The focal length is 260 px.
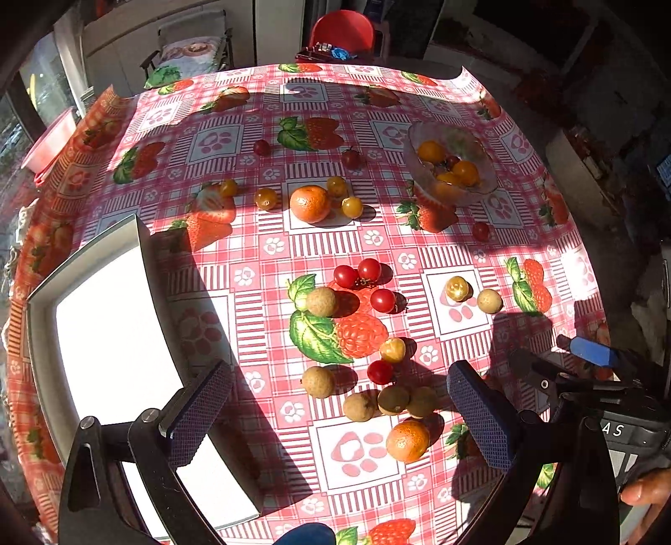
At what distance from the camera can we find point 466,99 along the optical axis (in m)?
0.39

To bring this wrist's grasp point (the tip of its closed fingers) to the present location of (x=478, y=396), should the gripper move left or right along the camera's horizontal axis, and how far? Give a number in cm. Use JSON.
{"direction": "right", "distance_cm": 5.1}

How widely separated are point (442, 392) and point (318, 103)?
418 mm

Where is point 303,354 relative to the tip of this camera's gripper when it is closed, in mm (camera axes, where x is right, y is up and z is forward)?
(-29, -22, 80)

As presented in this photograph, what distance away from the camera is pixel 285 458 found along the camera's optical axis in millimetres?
179

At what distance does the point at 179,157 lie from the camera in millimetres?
265

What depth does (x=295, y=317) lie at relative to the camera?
0.724ft

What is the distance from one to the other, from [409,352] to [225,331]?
0.536 ft

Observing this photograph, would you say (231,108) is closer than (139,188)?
No

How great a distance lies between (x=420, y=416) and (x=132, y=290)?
291mm

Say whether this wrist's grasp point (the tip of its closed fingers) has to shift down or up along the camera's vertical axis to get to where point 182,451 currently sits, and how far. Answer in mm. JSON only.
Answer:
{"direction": "down", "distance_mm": 19}

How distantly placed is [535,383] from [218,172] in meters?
0.35

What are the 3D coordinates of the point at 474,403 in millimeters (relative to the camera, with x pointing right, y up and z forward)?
(50, -44, 80)

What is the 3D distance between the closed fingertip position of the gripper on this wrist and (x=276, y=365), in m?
0.10

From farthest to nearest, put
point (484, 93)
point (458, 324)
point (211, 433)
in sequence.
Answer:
point (484, 93) → point (458, 324) → point (211, 433)

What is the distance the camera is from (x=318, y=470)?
179mm

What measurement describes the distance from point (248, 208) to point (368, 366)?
194 mm

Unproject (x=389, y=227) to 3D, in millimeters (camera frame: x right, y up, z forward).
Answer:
(53, 61, 263)

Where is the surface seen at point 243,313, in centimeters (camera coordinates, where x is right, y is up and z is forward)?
(-8.3, -2.4, 21.6)

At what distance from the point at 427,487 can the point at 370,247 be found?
24.6 centimetres

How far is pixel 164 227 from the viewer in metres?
0.23

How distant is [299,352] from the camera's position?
21.1cm

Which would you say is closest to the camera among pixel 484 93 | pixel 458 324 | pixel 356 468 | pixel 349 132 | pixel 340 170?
pixel 356 468

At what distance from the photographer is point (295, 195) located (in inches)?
8.94

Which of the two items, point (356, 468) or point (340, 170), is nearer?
point (356, 468)

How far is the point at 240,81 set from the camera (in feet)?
1.10
